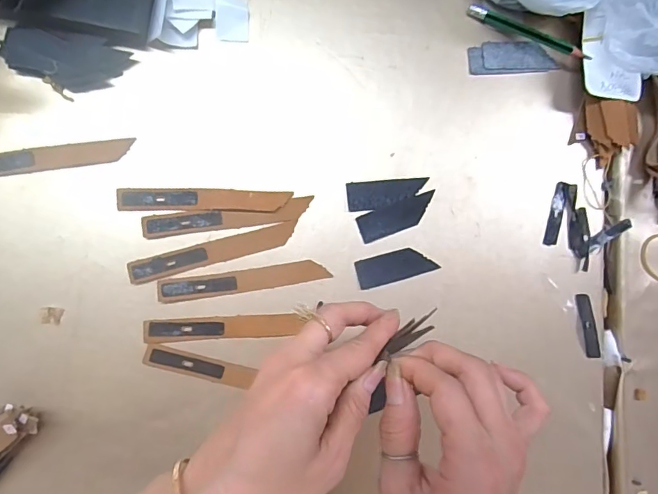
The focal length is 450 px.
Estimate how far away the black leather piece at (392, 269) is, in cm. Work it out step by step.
Opposite edges: (359, 287), (439, 265)
True size ≈ 6.5 cm
Size in pixels = √((439 − 359)² + (287 − 265)²) = 83 px
Distance = focal length × true size ÷ size in pixels = 450 × 6.5 ÷ 83 = 35.2 cm
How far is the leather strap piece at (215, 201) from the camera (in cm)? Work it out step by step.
Opposite edges: (116, 199), (287, 200)
True size ≈ 12.8 cm
Size in pixels = √((287 − 116)² + (200 − 199)²) = 171 px
Distance = focal length × true size ÷ size in pixels = 450 × 12.8 ÷ 171 = 33.7 cm
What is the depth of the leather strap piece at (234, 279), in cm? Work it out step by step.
Opposite edges: (157, 292), (326, 269)
True size ≈ 12.9 cm
Size in pixels = √((326 − 157)² + (292 − 269)²) = 171 px
Distance = focal length × true size ÷ size in pixels = 450 × 12.9 ÷ 171 = 33.9 cm
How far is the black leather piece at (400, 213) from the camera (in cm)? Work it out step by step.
Opposite edges: (356, 222), (434, 193)
True size ≈ 6.6 cm
Size in pixels = √((434 − 356)² + (222 − 193)²) = 83 px
Distance = focal length × true size ÷ size in pixels = 450 × 6.6 ÷ 83 = 35.8 cm
